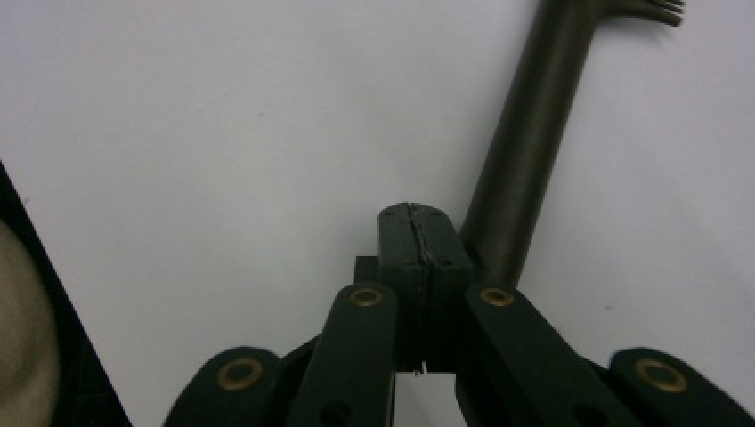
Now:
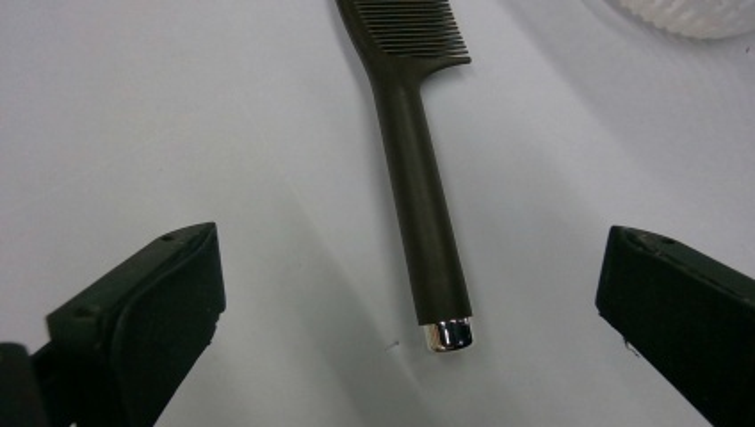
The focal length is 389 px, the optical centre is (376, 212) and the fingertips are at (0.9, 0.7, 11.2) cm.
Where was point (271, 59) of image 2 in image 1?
out of view
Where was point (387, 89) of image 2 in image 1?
[558, 2]
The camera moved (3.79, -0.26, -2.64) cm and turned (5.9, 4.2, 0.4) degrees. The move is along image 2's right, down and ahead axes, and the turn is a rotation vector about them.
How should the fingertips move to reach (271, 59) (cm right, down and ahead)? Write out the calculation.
Match in image 1: out of view, so can't triangulate
Depth ~ 16.8 cm
Right of the camera = (x - centre x) * depth / focal length = (271 - 376) * 16.8 / 389 = -4.5 cm
Down from the camera = (y - centre y) * depth / focal length = (59 - 212) * 16.8 / 389 = -6.6 cm
From the fingertips = (right, down, depth) - fingertips = (-4.5, -6.6, 16.8) - (0.9, 0.7, 11.2) = (-5.4, -7.3, 5.6) cm
Would the fingertips close on that exact spot? no
